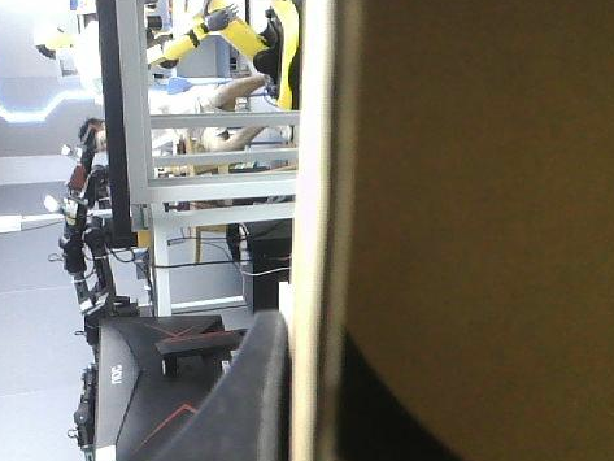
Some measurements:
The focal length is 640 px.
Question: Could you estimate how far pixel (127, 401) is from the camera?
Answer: 1.63 m

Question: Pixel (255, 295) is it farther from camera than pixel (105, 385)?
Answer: yes

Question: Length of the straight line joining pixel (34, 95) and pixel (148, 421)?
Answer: 4.28 m

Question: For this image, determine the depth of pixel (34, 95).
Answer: 5.13 m

